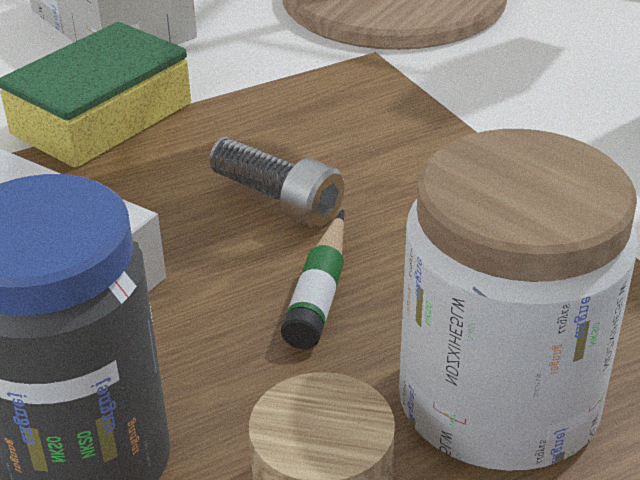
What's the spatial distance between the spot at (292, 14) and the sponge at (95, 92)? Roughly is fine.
Around 19 centimeters.
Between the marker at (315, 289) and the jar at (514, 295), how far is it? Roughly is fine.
Around 13 centimeters.
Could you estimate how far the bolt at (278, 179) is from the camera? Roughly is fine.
Around 52 centimeters.
